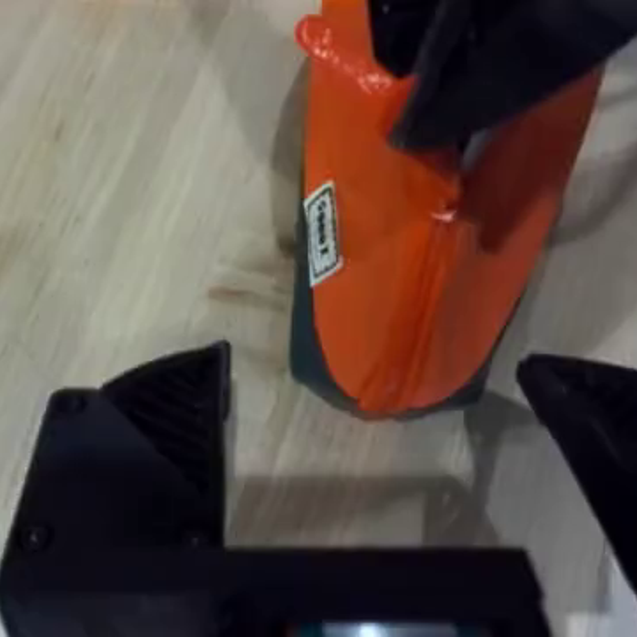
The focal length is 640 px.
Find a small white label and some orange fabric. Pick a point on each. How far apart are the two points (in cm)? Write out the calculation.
Small white label: pixel (326, 259), depth ≈ 24.6 cm
Orange fabric: pixel (443, 229), depth ≈ 18.6 cm
Gap across the image ≈ 2.5 cm
Depth gap = 24.6 − 18.6 = 6.0 cm
Total distance = √(gap across the image² + depth gap²) = √(2.5² + 6.0²) = 6.5 cm
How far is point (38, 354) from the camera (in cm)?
28.9
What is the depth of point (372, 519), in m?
0.26
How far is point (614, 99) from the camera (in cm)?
30.3
